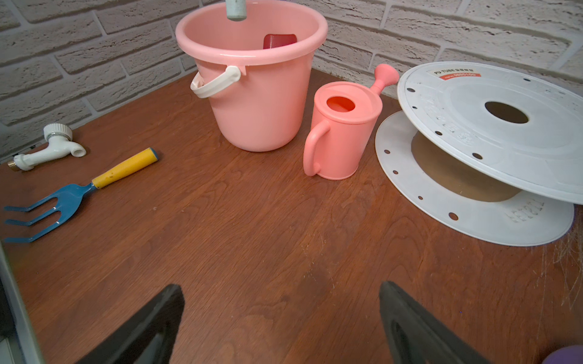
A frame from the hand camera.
Of the two, the point at 458,15 and the point at 220,107, which one is farther back? Answer in a sentence. The point at 458,15 is further away.
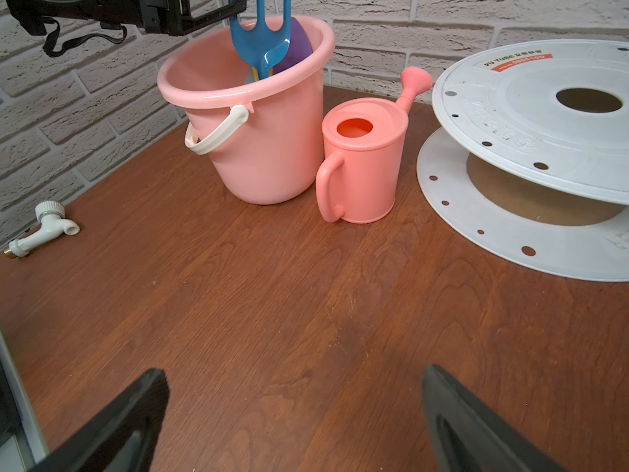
Of the two, the point at 283,175 and the point at 144,392, which one is farther back? Answer in a sentence. The point at 283,175 is further away.
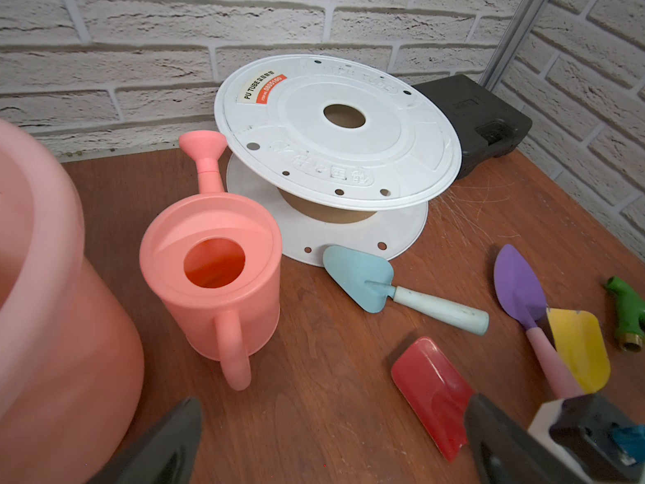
Of the two, the point at 267,355 and the point at 308,79, which one is farther back? Answer in a sentence. The point at 308,79 is further away.
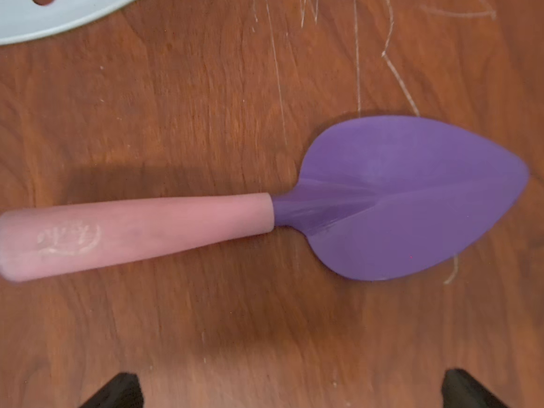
Of the two, the point at 468,247 and the point at 20,257, which one is farther back? Answer in a sentence. The point at 468,247 is further away.
